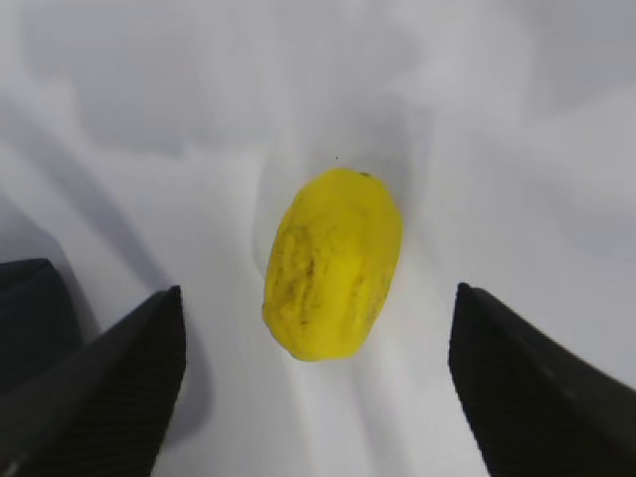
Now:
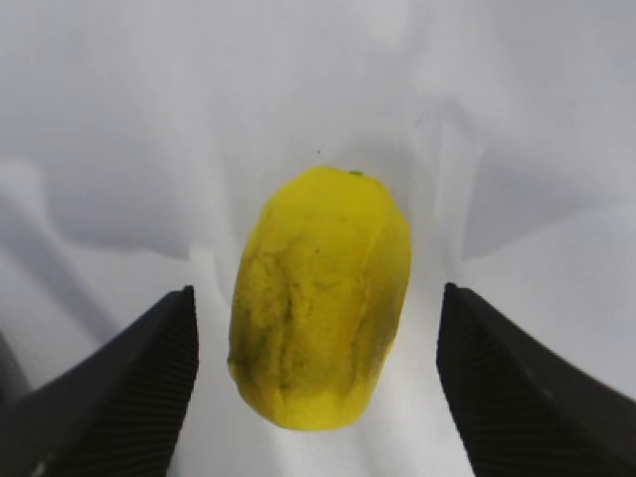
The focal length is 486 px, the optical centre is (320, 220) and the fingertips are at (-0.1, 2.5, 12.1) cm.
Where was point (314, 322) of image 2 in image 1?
[328, 276]
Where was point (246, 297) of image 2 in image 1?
[280, 259]
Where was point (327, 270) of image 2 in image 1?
[340, 240]
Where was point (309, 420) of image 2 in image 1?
[320, 349]
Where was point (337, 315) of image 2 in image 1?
[344, 272]
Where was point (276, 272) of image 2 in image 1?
[303, 241]
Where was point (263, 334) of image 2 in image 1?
[291, 285]
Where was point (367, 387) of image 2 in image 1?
[363, 329]
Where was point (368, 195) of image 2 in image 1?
[371, 190]
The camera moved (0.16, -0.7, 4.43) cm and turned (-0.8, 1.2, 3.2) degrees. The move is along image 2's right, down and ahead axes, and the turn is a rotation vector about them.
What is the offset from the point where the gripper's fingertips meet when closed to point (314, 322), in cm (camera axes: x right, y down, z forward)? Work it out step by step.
Same point in image 1: (328, 276)
Lens distortion: small
Without the rotation = (328, 276) rotated by (0.8, -1.2, -3.2) degrees = (321, 269)
Shift in y = 269 - 322 = -53 px
Pixels from centre = 269 - 220 = 49 px
Depth = (focal length * move down - pixels from centre * move ahead) / shift = (486 * (-0.7) - 49 * 4.43) / (-53) = (-340.2 - 217.07) / (-53) = -557.27 / (-53) = 10.5 cm
Right of the camera = (x - centre x) * depth / focal length = (314 - 320) * 10.5 / 486 = -0.1 cm
Down from the camera = (y - centre y) * depth / focal length = (322 - 220) * 10.5 / 486 = 2.2 cm
From the fingertips = (right, down, depth) - fingertips = (-0.1, 2.2, 10.5) - (-0.1, 2.5, 12.1) = (0.0, -0.3, -1.6) cm
Between the fingers? yes
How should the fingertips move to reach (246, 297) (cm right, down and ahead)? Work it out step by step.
Same point in image 1: (280, 259)
Lens distortion: small
Without the rotation = (280, 259) rotated by (0.8, -1.2, -3.2) degrees = (272, 255)
Shift in y = 255 - 297 = -42 px
Pixels from centre = 255 - 220 = 35 px
Depth = (focal length * move down - pixels from centre * move ahead) / shift = (486 * (-0.7) - 35 * 4.43) / (-42) = (-340.2 - 155.05) / (-42) = -495.25 / (-42) = 11.8 cm
Right of the camera = (x - centre x) * depth / focal length = (246 - 320) * 11.8 / 486 = -1.8 cm
Down from the camera = (y - centre y) * depth / focal length = (297 - 220) * 11.8 / 486 = 1.9 cm
From the fingertips = (right, down, depth) - fingertips = (-1.8, 1.9, 11.8) - (-0.1, 2.5, 12.1) = (-1.7, -0.6, -0.3) cm
Between the fingers? yes
